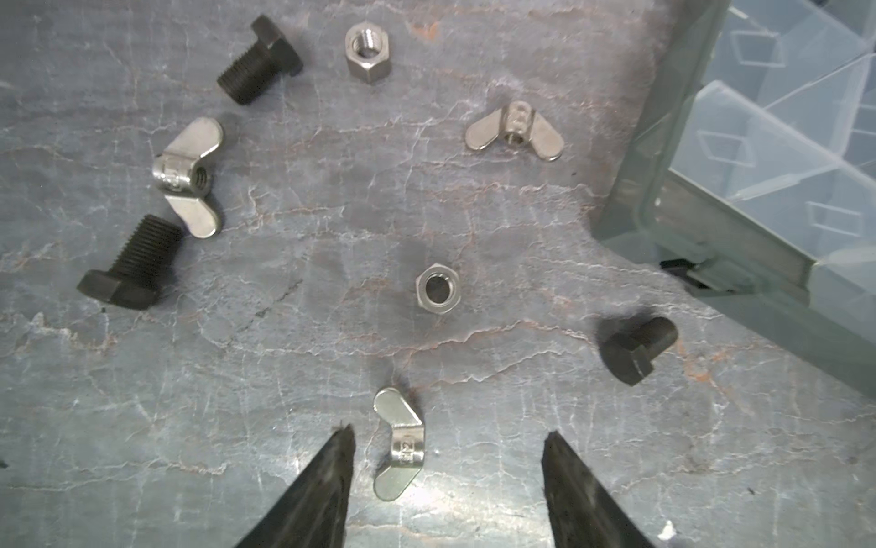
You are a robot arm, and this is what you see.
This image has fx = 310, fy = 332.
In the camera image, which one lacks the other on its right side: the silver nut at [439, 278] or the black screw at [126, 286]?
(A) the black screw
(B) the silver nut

B

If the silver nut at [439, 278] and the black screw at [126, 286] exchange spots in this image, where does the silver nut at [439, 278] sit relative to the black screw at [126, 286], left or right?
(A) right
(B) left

B

